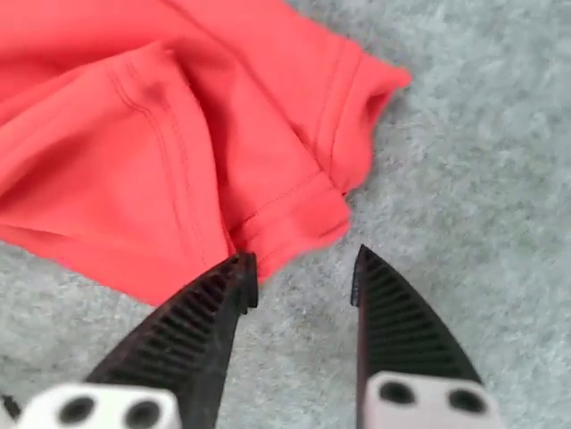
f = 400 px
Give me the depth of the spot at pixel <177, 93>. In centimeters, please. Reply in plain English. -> The spot at pixel <177, 93> appears at a camera distance of 13.8 centimeters.
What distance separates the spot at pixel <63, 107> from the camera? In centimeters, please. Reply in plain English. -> The spot at pixel <63, 107> is at a depth of 13.7 centimeters.
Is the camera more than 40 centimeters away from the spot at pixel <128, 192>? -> No.
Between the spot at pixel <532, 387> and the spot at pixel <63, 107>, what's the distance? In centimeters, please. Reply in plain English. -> The vector from the spot at pixel <532, 387> to the spot at pixel <63, 107> has a length of 25.8 centimeters.
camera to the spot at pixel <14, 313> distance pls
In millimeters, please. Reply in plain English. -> The distance from the camera to the spot at pixel <14, 313> is 202 millimeters.
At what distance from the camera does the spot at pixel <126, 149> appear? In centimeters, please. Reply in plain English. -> The depth of the spot at pixel <126, 149> is 14.6 centimeters.
